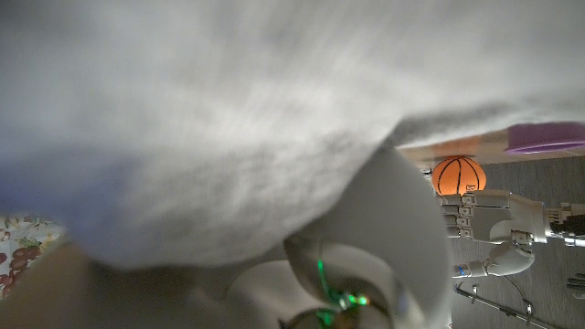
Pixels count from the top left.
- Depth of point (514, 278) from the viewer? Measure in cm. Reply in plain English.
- In camera coordinates, point (514, 278) has a depth of 148 cm.
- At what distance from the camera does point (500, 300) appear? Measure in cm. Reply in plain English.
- Point (500, 300) has a depth from the camera of 152 cm.
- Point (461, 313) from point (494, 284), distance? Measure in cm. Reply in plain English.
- A string stretched from point (461, 313) to point (494, 284) would measure 35 cm.
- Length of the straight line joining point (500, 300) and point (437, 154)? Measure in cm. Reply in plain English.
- Taking depth into account, point (500, 300) and point (437, 154) are 181 cm apart.
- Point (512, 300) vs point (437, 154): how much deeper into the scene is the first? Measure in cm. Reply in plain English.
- From the viewpoint, point (512, 300) is farther than point (437, 154) by approximately 93 cm.
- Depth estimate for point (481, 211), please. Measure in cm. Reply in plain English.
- The scene depth at point (481, 211) is 40 cm.
